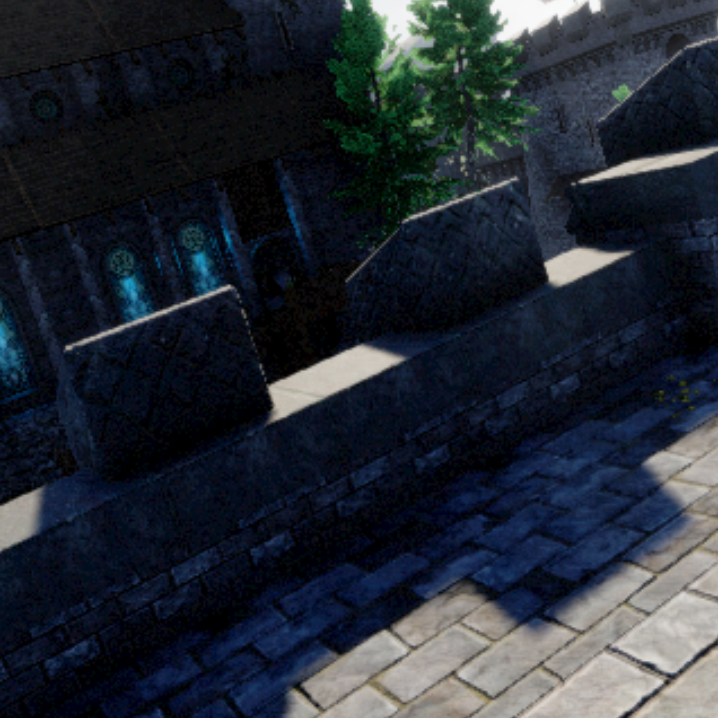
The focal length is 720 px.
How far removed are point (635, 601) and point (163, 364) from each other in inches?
122

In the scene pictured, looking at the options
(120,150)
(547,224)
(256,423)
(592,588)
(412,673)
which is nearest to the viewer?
(412,673)

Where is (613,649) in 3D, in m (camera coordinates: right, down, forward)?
(0.71, 0.84, 2.39)

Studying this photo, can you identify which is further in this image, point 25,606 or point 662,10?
point 662,10

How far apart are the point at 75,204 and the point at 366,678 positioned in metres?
23.3

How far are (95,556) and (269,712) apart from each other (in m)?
1.43

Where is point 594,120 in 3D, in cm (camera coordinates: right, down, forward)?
(1574, -1677, 5313)

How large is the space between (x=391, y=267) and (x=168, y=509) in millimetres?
2937

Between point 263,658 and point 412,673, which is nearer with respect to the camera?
point 412,673

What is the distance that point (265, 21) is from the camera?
31160 millimetres

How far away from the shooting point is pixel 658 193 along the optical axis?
24.2 feet

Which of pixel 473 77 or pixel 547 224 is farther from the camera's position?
pixel 547 224

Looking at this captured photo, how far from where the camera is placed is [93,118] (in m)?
26.9

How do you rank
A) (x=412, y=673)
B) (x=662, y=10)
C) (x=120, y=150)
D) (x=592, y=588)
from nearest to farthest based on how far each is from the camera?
1. (x=412, y=673)
2. (x=592, y=588)
3. (x=120, y=150)
4. (x=662, y=10)

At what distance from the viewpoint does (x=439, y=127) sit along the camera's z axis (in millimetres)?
27925

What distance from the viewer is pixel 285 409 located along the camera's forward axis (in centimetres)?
538

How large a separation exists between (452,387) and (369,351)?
77cm

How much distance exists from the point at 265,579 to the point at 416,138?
24.6 meters

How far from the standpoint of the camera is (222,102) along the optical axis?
28415 mm

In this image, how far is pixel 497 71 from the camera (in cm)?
2942

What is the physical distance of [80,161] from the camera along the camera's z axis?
24.8m

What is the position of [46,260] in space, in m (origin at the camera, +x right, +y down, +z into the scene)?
(-11.03, -3.47, 23.66)

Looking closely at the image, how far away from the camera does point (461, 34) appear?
1150 inches
